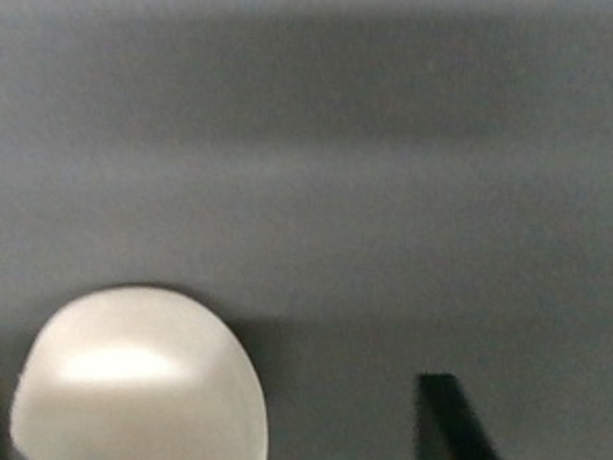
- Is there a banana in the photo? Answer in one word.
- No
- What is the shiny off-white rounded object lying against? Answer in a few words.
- A plain grey surface
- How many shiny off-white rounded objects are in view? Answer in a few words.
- Just one
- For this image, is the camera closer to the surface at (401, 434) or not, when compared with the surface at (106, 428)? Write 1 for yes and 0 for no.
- 0
